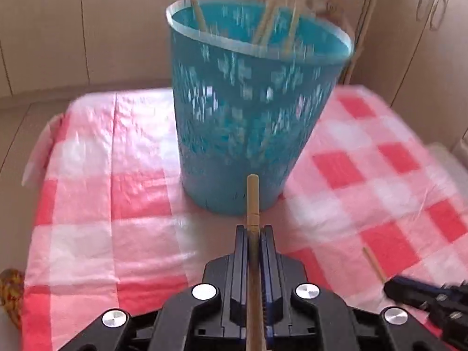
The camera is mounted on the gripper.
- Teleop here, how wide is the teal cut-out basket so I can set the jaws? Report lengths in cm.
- 11.0 cm
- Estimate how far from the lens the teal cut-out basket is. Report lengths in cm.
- 17.1 cm
